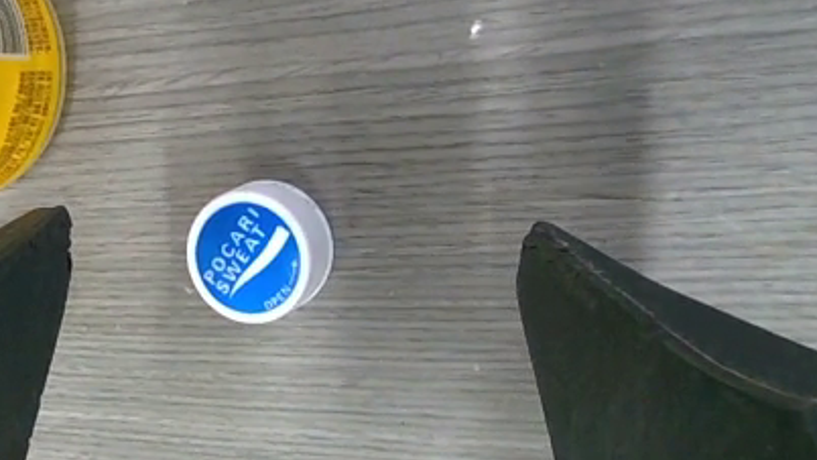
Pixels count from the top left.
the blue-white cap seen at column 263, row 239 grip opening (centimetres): 3.2
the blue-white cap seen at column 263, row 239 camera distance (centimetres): 16.8
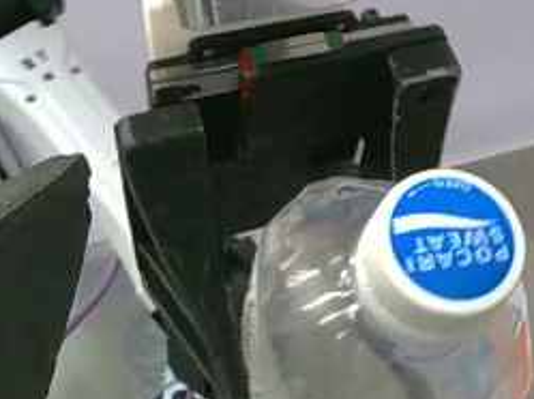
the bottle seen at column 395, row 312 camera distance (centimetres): 15.6
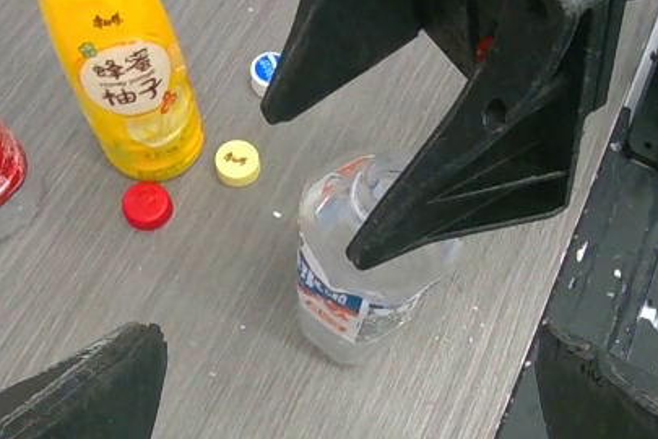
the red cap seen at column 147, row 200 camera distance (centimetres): 41.4
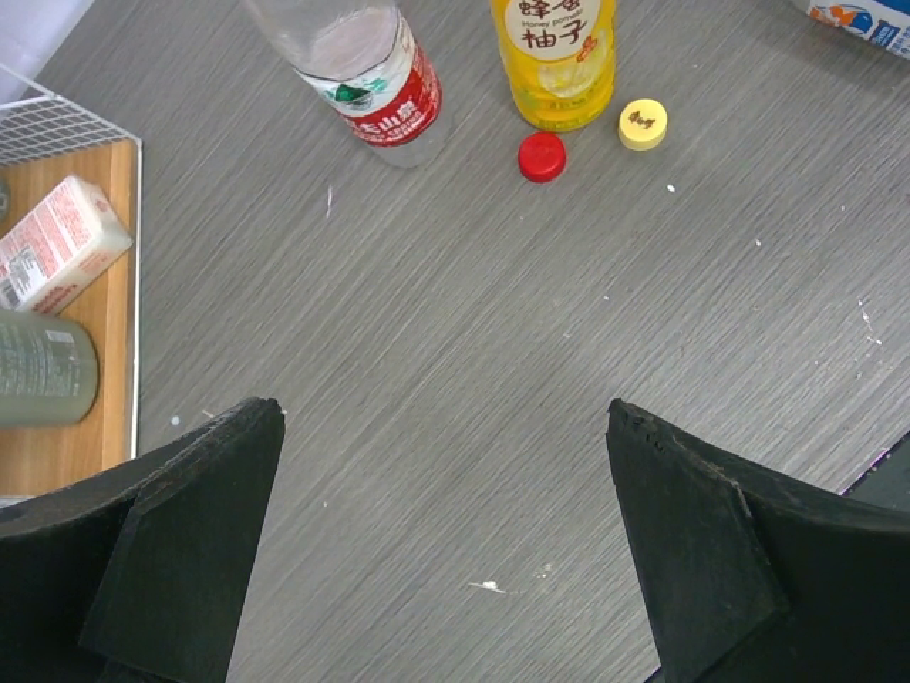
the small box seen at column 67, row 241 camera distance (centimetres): 42.7
